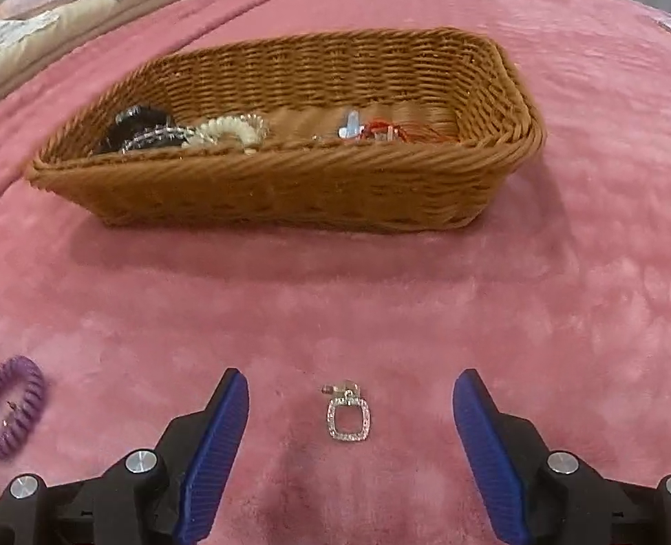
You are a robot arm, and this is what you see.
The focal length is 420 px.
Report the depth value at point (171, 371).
Roughly 0.164 m.
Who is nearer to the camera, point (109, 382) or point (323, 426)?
Point (323, 426) is nearer the lens.
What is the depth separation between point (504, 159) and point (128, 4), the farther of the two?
About 0.519 m.
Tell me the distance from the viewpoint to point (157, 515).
The camera is 0.064 m from point (157, 515).
